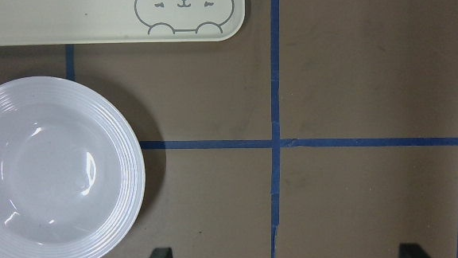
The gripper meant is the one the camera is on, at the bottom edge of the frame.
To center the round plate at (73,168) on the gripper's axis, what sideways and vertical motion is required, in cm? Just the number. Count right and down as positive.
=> [-23.4, 3.2]
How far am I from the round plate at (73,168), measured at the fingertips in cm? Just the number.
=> 37.1
